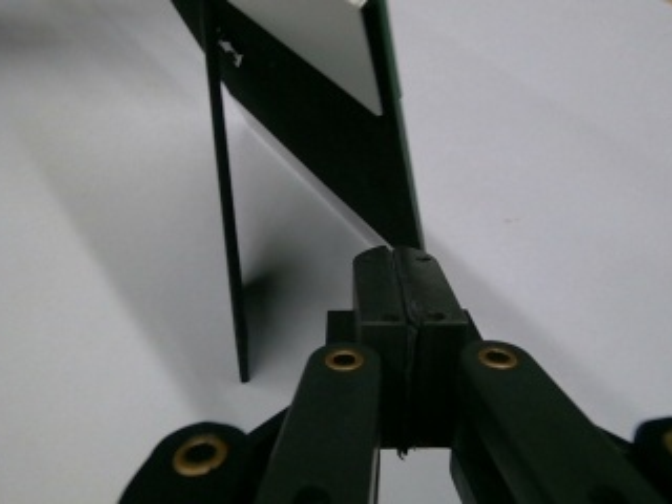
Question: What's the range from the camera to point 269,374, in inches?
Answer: About 7.9 inches.

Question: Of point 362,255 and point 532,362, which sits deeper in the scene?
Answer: Point 362,255.

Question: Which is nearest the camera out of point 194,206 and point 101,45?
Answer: Point 194,206.

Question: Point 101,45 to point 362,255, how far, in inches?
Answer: About 12.7 inches.

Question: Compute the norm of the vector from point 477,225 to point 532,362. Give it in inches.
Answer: About 7.0 inches.

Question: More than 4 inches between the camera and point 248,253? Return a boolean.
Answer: True

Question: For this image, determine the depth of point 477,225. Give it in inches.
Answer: About 9.3 inches.

